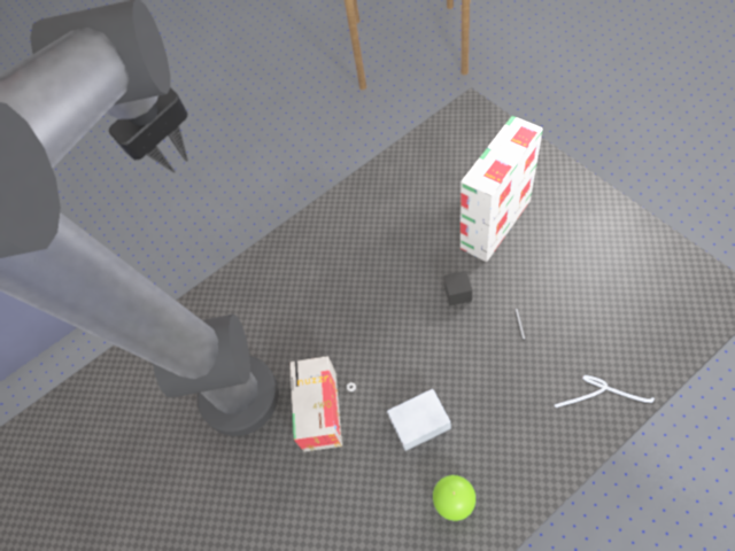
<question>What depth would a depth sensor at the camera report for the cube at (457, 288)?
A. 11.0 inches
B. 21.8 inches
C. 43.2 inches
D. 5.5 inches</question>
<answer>C</answer>
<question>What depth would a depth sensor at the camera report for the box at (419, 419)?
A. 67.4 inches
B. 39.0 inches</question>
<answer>B</answer>
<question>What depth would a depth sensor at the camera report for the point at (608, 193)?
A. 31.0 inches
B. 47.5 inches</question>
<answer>B</answer>
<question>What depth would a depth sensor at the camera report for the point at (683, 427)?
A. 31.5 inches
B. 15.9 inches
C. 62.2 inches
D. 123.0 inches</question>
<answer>C</answer>
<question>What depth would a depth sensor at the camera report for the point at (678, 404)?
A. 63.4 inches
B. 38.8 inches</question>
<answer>A</answer>
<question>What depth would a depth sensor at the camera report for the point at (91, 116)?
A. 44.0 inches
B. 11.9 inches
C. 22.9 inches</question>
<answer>C</answer>
